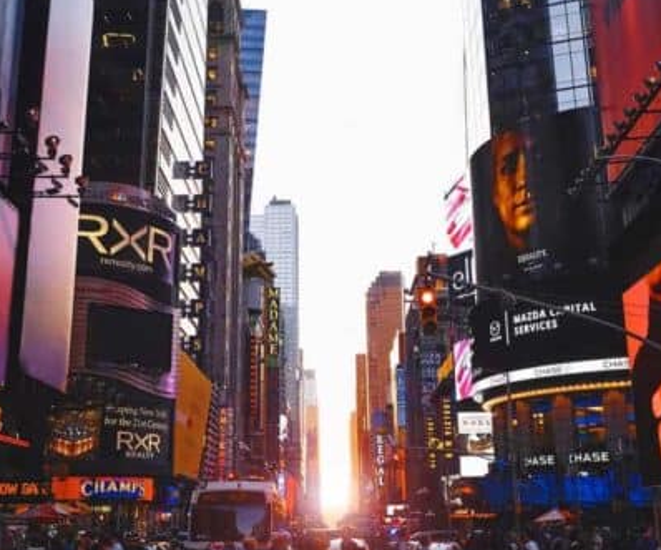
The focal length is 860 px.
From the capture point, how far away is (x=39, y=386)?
138ft

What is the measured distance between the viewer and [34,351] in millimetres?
39117

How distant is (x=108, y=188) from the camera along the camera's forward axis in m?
68.9

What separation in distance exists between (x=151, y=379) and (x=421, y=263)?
5371 centimetres

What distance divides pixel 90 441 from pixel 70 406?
5.74 meters

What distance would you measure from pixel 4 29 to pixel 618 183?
31661mm

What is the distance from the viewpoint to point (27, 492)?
46.2 m

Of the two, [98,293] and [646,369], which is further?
[98,293]

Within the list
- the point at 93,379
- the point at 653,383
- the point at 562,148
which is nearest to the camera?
the point at 653,383

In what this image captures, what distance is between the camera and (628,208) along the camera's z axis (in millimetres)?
47110

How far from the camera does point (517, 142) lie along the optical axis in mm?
79237

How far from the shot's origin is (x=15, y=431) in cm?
4281

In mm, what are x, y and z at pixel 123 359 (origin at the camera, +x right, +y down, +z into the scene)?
(-15801, 6380, 66623)

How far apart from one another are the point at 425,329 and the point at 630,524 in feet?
185

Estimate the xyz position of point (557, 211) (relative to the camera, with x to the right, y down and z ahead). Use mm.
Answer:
(20228, -5712, 76916)

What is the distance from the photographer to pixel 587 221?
251 feet

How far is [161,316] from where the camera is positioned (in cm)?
6930

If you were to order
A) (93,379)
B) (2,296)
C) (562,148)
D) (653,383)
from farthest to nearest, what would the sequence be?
(562,148) → (93,379) → (653,383) → (2,296)

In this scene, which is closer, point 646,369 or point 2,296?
point 2,296

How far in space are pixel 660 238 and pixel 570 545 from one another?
83.1ft

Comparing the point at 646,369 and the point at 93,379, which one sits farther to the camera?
the point at 93,379

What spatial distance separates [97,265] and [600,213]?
142ft

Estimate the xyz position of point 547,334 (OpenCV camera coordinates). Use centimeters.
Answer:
(1943, 526, 7801)
